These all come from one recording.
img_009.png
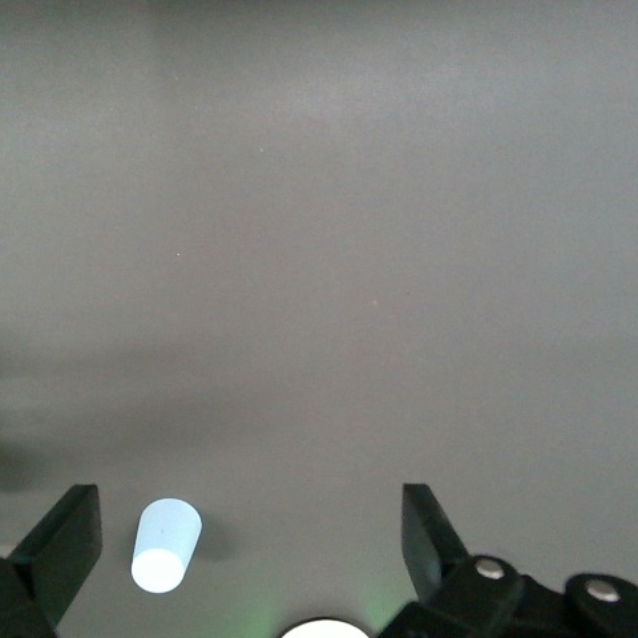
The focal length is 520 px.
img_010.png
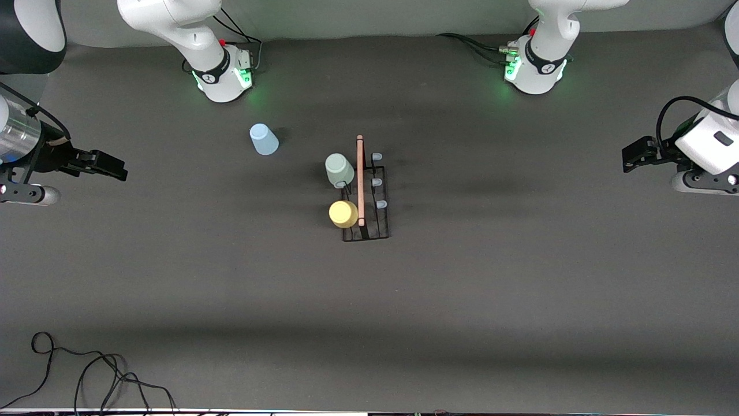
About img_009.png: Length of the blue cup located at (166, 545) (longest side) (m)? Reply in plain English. It measures roughly 0.106 m.
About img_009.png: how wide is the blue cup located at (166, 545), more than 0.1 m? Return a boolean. false
